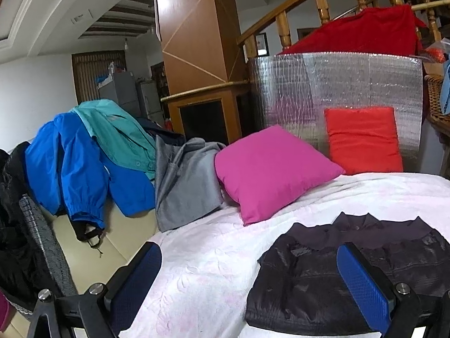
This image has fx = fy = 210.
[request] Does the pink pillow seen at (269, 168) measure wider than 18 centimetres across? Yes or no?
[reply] Yes
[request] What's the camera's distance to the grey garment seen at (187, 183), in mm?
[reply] Approx. 802 millimetres
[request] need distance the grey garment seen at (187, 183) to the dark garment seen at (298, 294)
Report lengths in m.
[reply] Approx. 0.594 metres
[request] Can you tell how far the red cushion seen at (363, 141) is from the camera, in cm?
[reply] Approx. 94.1 centimetres
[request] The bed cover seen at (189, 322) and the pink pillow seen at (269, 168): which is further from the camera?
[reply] The pink pillow
